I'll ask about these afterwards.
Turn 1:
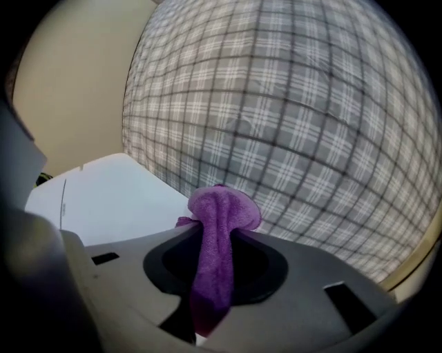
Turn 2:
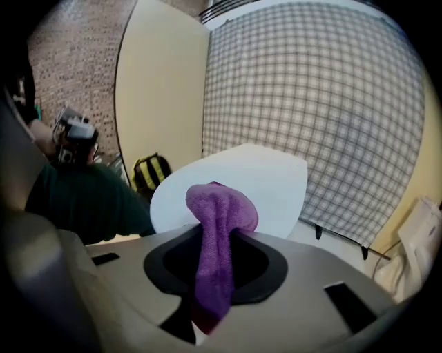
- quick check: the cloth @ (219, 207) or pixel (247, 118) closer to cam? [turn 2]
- the cloth @ (219, 207)
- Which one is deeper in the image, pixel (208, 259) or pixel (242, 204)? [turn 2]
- pixel (242, 204)
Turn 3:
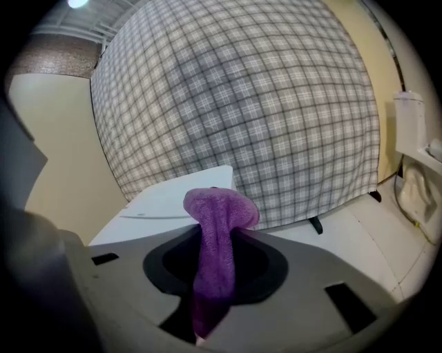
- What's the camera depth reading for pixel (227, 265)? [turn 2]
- approx. 8 cm
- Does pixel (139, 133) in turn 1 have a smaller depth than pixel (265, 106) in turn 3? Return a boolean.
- false
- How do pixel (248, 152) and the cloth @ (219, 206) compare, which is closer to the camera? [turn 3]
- the cloth @ (219, 206)
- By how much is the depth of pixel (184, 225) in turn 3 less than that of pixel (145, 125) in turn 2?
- 56 cm
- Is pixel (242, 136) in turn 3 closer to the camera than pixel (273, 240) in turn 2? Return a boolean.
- false
